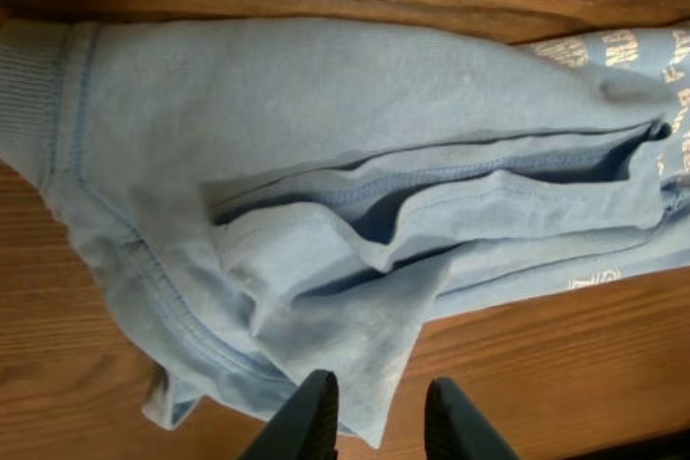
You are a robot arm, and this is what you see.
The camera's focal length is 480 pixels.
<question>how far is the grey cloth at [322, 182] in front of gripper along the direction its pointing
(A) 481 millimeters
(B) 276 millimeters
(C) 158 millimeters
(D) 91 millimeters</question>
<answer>D</answer>
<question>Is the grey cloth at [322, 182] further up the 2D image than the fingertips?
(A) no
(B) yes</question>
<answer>B</answer>
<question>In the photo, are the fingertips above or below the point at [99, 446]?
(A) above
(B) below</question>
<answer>A</answer>
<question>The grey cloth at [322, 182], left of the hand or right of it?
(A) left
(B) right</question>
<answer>A</answer>
